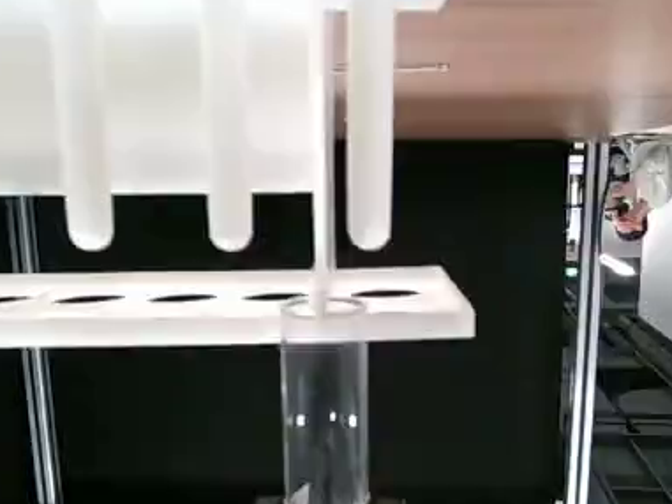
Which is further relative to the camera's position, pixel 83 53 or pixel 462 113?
pixel 462 113

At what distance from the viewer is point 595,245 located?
1286 millimetres

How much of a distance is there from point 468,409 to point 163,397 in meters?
0.647

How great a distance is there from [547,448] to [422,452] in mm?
260

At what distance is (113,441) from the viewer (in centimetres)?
148.0

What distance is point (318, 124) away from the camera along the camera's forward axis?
0.558 feet

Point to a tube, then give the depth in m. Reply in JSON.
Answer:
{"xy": [325, 462], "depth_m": 0.136}

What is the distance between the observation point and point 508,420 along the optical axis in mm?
1380

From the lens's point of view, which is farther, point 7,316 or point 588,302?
point 588,302

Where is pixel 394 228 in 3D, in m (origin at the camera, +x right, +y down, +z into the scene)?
(0.117, -0.046, 1.378)

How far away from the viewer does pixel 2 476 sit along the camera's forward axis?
1.403m

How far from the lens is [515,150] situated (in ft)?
4.375

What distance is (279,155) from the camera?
17.7 centimetres

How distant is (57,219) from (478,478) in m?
1.035

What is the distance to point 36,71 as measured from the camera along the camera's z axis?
18.4cm

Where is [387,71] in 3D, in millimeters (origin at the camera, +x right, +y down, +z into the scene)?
(10, -35, 137)

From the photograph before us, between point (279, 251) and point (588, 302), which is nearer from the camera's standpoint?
point (588, 302)

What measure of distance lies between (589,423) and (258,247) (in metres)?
0.750
